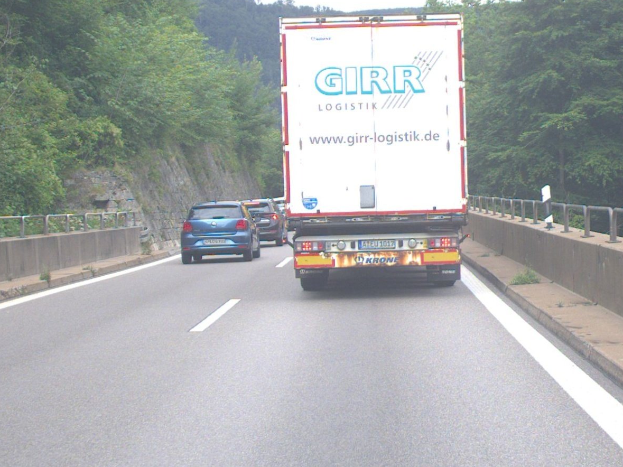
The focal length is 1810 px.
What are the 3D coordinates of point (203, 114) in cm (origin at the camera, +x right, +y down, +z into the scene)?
(-416, -455, 7020)

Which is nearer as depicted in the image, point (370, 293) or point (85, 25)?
point (370, 293)

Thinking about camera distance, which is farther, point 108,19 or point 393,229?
point 108,19

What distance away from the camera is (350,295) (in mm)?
26024

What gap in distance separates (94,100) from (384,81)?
1379 inches

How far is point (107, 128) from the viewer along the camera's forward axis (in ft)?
183

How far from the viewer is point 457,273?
26.7m

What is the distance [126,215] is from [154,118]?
10.0 meters

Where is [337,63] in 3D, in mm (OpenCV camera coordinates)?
(353, -2280, 24353)

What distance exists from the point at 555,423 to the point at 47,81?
1751 inches

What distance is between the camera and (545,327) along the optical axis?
19622mm

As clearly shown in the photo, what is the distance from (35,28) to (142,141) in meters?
7.86

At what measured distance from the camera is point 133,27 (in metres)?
65.3

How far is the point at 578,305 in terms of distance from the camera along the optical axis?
817 inches

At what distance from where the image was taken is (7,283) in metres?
26.9

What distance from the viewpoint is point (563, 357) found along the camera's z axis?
16097mm

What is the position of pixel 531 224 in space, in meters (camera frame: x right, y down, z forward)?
(3.99, -0.15, 32.67)

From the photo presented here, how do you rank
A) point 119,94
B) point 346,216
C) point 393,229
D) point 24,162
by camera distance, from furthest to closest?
point 119,94 → point 24,162 → point 393,229 → point 346,216

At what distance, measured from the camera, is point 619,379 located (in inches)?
569

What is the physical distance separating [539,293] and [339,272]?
4415 millimetres

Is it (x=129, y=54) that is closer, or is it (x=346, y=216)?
(x=346, y=216)

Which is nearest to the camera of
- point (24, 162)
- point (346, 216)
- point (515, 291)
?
point (346, 216)

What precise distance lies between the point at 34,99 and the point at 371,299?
2971 centimetres
